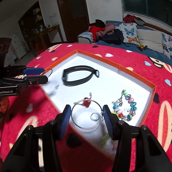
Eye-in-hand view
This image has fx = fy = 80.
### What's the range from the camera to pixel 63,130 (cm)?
7.8cm

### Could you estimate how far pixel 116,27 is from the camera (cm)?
114.6cm

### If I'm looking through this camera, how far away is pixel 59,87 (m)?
0.224m

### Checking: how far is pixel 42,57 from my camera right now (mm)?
413mm

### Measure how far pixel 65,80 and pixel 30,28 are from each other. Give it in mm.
4872mm

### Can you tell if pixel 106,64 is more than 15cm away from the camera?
yes

